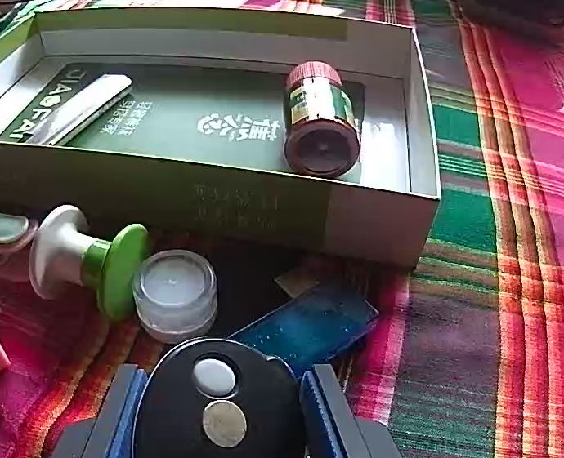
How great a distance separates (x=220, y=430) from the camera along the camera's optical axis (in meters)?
0.100

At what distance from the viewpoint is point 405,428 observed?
5.68 inches

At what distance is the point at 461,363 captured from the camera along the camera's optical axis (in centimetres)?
16.0

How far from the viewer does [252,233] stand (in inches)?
7.43

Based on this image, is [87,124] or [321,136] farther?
[87,124]

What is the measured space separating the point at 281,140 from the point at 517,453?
0.170 metres

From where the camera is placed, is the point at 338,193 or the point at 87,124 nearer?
the point at 338,193

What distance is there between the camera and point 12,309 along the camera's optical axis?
0.165 m

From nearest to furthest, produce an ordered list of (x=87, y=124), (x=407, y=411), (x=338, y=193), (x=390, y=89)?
(x=407, y=411) < (x=338, y=193) < (x=87, y=124) < (x=390, y=89)

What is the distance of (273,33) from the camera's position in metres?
0.279

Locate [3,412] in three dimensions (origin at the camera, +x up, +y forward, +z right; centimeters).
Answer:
(-5.9, 13.5, -8.8)

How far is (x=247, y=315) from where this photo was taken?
0.558 ft

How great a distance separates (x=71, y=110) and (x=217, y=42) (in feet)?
0.328

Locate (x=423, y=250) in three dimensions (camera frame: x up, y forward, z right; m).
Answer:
(-0.007, 0.182, 0.052)

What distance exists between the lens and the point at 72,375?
0.490 feet

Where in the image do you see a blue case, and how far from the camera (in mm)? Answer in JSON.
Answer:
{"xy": [308, 322], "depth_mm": 154}

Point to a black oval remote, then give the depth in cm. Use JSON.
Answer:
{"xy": [217, 437], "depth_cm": 9.9}

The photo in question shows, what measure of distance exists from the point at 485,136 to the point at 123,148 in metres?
0.191

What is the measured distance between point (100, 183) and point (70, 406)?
0.085 metres
